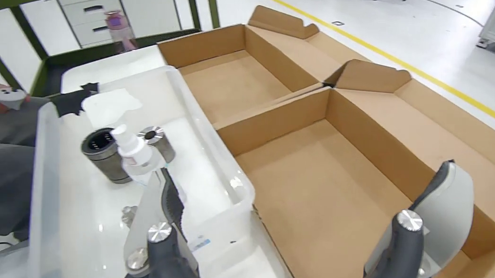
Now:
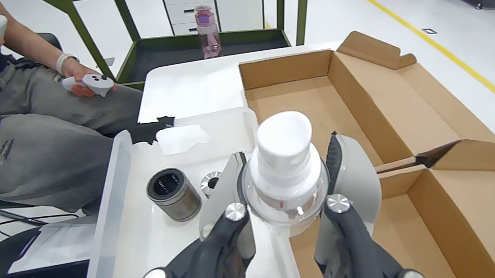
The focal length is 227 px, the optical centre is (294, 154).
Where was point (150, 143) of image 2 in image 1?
[77, 113]
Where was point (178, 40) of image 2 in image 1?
[90, 51]
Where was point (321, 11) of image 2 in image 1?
[237, 17]
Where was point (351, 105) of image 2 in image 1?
[269, 66]
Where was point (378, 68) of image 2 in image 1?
[288, 37]
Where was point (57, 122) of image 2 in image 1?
out of view
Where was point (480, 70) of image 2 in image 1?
[386, 48]
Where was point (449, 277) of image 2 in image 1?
[369, 165]
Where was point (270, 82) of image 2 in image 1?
[191, 60]
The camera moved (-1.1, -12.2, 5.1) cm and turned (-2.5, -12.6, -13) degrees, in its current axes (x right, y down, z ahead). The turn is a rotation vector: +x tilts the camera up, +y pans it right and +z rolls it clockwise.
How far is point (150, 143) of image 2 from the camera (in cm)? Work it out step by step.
Match in image 1: (77, 113)
Lens distortion: too large to triangulate
Depth by eye: about 33.3 cm
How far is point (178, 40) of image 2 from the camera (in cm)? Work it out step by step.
Match in image 1: (90, 51)
Lens distortion: too large to triangulate
Depth by eye: about 96.1 cm
